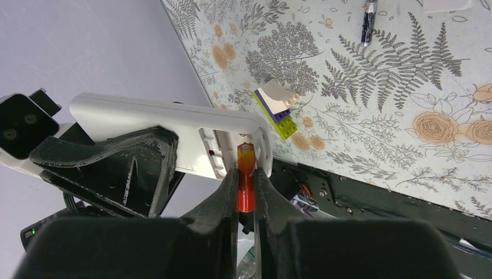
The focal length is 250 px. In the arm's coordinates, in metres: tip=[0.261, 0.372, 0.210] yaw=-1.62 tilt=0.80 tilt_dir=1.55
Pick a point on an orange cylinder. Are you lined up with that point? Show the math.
Orange cylinder: at (246, 201)
Where the gripper would land if lowered vertically: (402, 44)
Gap right in the picture ≈ 0.010 m (measured parallel to the ground, though from here the point appears left of the landing spot)
Gap up in the picture ≈ -0.006 m
Picture right, in the arm's axes = (cos(yaw), sin(yaw)) = (cos(-1.62), sin(-1.62)) = (-0.049, -0.999)
Picture up, in the arm's axes = (-sin(yaw), cos(yaw)) = (0.999, -0.049)
Move = gap right × picture right + gap up × picture up = 0.010 × (-0.049, -0.999) + (-0.006) × (0.999, -0.049) = (-0.006, -0.010) m
Target = tip + move = (0.261, 0.372) + (-0.006, -0.010) = (0.255, 0.362) m
Distance to move = √((-0.006)² + (-0.010)²) = 0.012 m
Lined up (within 0.02 m)? 0.012 < 0.02, so yes
